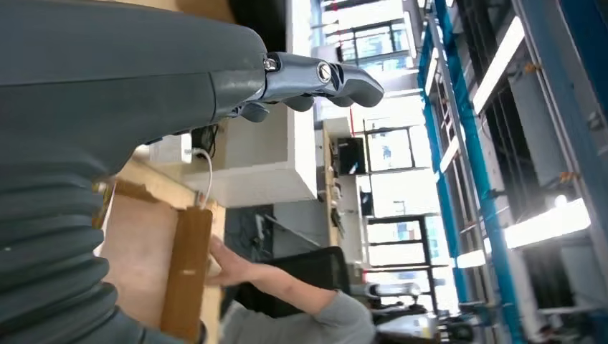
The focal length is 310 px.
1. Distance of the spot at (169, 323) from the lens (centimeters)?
40.9 cm.
